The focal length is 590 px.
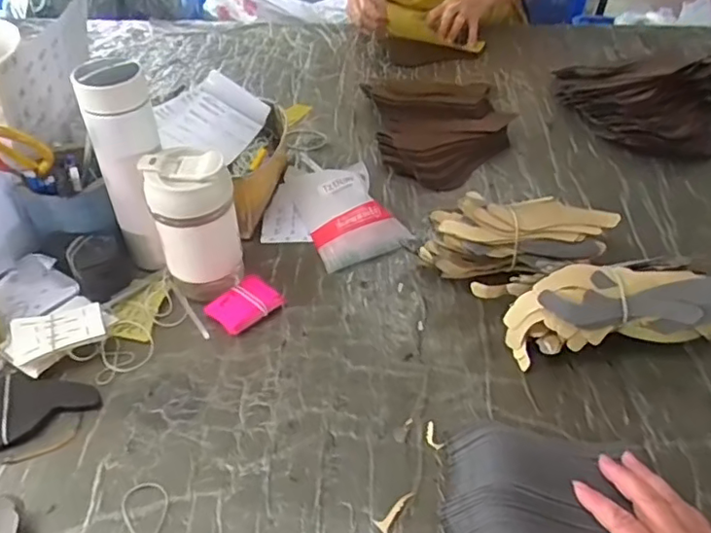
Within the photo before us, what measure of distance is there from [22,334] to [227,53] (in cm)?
71.2

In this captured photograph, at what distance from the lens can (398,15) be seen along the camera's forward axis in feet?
4.028

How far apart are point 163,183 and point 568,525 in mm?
446

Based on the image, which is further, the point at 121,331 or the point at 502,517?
the point at 121,331

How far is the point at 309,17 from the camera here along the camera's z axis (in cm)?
155.7

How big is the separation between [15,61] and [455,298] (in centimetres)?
53.3

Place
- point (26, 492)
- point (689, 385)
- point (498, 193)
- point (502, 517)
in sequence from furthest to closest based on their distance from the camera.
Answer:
1. point (498, 193)
2. point (689, 385)
3. point (26, 492)
4. point (502, 517)

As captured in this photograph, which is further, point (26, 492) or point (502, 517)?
point (26, 492)

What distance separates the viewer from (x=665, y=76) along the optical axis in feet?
2.926

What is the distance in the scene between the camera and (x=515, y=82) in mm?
1041

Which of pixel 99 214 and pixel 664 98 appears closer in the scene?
pixel 99 214

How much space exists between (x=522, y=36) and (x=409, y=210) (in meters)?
0.645

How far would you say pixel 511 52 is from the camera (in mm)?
1140

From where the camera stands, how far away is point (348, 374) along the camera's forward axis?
0.572 m

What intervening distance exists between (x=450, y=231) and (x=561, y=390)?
0.197 m

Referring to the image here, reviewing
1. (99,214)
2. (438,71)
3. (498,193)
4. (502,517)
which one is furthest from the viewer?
(438,71)

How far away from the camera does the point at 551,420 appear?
53.4cm

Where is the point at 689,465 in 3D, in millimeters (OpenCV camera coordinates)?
(280, 167, 495)

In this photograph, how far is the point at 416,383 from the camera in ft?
1.862

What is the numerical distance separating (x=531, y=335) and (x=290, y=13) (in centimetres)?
128.9

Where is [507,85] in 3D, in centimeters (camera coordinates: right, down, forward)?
(26.6, -31.8, 103.3)

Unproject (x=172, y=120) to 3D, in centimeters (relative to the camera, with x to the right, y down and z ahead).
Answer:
(-23.1, -18.5, 74.5)

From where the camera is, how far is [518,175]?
828mm
